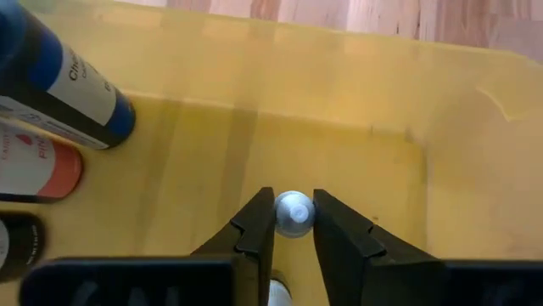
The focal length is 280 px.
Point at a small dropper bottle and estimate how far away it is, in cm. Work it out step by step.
Location: (295, 212)
Edges: (295, 190), (295, 237)
Span in pixels = 237 − 190 = 47 px
Actual span ≈ 1.6 cm
Depth = focal length × actual span ÷ span in pixels = 280 × 1.6 ÷ 47 = 9.5 cm
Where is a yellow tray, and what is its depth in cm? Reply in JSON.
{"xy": [441, 161], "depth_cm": 15.4}
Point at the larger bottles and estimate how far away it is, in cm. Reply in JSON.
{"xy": [64, 81], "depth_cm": 9.9}
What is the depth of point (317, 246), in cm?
9.1
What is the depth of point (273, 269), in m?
0.139
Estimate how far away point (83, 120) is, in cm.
11.6
